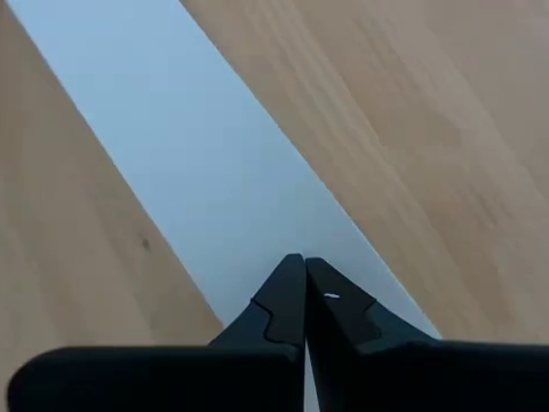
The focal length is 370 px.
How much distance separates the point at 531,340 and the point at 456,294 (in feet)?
0.102

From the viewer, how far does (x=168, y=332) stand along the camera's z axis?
16.6 centimetres

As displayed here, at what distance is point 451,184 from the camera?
157mm

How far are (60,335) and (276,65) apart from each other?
165mm

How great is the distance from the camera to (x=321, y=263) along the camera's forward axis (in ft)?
0.319

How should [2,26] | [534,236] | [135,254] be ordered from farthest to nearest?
1. [2,26]
2. [135,254]
3. [534,236]

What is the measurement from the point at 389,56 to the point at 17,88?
0.191m

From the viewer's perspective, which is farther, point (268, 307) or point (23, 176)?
point (23, 176)

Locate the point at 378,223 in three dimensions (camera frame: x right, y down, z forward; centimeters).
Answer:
(4.4, 0.8, 15.9)

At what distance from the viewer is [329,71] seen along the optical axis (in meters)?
0.171

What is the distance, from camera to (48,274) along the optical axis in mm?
179

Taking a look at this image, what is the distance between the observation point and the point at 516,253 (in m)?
0.150

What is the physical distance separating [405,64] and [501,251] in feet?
0.290

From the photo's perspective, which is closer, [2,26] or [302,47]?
[302,47]

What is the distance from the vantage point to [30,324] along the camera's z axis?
0.581ft

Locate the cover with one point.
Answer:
(203,196)

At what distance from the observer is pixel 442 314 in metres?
0.151

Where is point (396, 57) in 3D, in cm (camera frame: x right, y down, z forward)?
(5.4, -6.6, 16.7)
